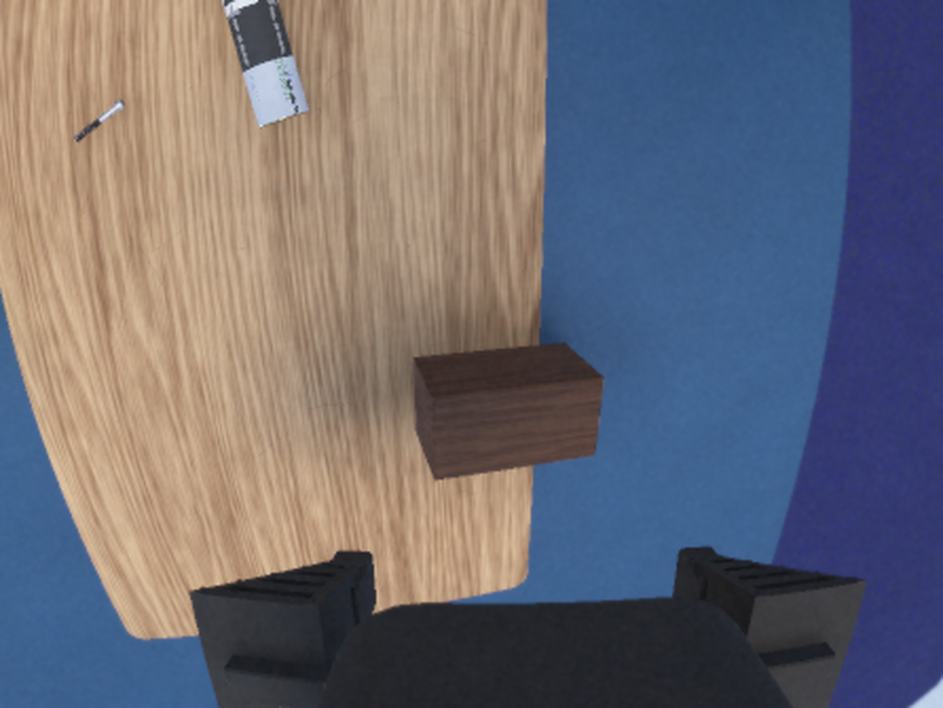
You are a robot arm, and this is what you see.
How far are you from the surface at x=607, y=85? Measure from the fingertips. 19.2 centimeters
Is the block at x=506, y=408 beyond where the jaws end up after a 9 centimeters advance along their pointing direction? no
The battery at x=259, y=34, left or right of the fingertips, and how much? 8.5 centimeters left
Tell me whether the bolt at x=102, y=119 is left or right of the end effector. left
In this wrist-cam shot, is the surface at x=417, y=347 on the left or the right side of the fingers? left
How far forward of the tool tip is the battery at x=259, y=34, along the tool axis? 3.4 centimeters
